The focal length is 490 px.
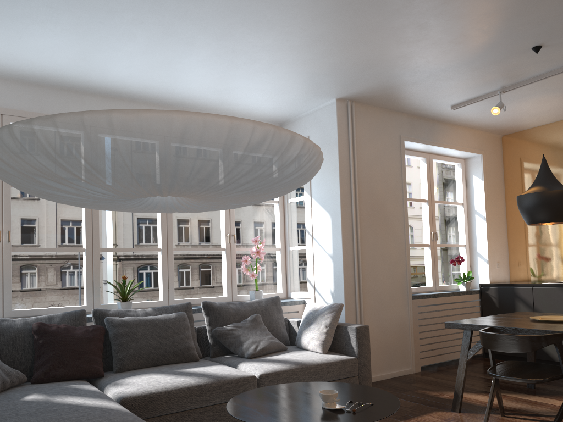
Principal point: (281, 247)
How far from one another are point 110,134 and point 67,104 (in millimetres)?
3127

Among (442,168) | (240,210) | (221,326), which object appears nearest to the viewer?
(221,326)

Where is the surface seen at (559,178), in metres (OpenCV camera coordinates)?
(3.29, -0.82, 5.76)

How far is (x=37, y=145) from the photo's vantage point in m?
1.62

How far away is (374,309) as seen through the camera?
16.0 feet

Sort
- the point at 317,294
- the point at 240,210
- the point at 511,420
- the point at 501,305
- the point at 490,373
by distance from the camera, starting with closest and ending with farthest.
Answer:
1. the point at 490,373
2. the point at 511,420
3. the point at 317,294
4. the point at 501,305
5. the point at 240,210

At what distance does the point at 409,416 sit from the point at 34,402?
255 centimetres

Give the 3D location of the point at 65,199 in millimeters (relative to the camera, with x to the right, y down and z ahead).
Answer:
(-928, -206, 2091)

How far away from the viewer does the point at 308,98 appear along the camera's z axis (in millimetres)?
4709

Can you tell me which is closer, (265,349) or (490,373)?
(490,373)

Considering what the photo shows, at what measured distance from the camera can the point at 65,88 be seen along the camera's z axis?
4235mm

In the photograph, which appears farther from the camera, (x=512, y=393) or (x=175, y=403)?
(x=512, y=393)

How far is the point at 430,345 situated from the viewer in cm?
530

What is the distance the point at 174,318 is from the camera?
3.88 metres

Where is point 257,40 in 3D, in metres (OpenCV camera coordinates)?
(-0.18, -1.49, 3.51)

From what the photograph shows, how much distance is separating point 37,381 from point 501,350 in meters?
3.01

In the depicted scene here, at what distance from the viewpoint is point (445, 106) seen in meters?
5.11

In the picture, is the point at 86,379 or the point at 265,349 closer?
the point at 86,379

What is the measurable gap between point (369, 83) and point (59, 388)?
3.49 meters

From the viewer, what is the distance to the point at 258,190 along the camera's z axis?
208cm

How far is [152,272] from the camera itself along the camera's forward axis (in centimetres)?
5302

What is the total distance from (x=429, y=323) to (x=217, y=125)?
431 centimetres

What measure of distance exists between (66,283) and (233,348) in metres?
54.9
